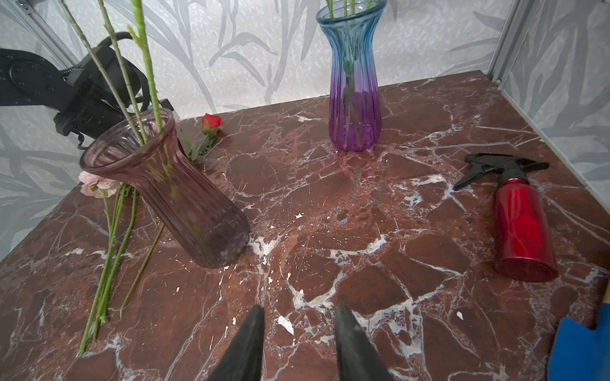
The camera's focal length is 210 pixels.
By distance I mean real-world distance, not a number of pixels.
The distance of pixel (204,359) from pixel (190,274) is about 0.123 m.
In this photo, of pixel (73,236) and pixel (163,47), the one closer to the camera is pixel (73,236).
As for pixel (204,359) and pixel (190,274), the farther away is pixel (190,274).
